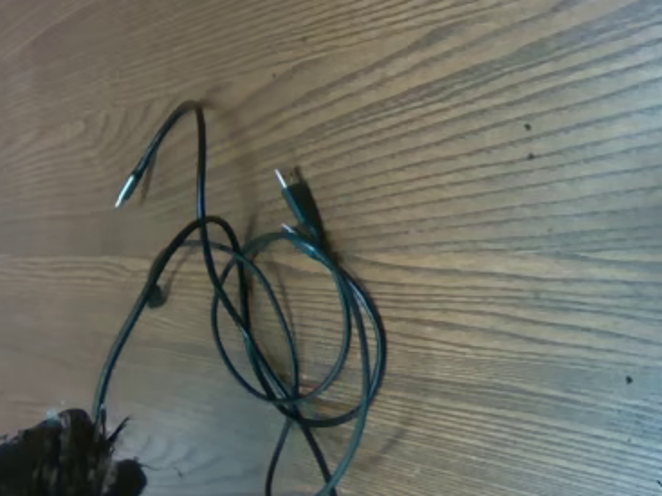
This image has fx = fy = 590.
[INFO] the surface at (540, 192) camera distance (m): 0.27
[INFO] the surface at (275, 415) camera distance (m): 0.43
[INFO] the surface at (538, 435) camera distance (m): 0.30
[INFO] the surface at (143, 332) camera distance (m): 0.53
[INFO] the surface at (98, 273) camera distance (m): 0.56
